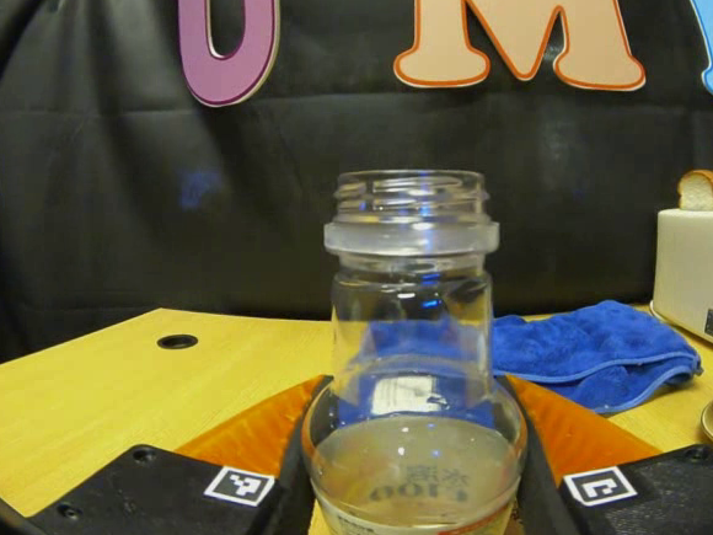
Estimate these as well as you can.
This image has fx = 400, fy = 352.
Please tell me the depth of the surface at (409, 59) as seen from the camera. The camera is 418 millimeters from the surface at (409, 59).
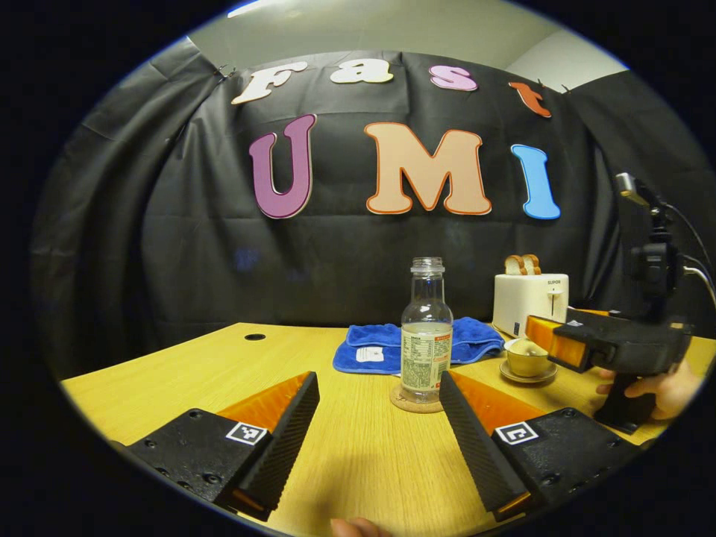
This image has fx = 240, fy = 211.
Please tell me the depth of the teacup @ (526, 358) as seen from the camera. The camera is 244 millimeters from the teacup @ (526, 358).
